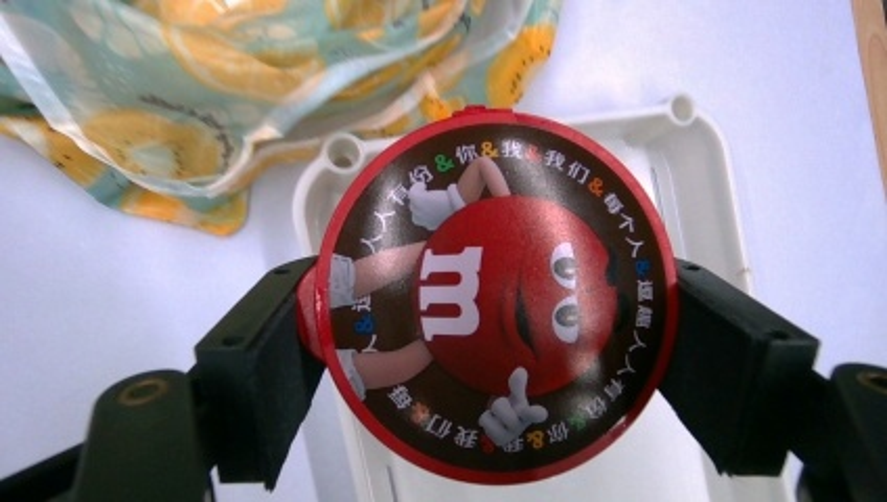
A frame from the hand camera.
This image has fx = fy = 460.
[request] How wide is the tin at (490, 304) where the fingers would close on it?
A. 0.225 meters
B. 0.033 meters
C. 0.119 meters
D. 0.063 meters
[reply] D
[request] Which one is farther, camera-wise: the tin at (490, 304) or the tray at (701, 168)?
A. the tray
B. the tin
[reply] A
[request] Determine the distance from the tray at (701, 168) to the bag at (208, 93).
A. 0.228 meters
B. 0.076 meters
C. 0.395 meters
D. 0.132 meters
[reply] A
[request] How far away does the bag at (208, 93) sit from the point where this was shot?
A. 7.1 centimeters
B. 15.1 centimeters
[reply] B
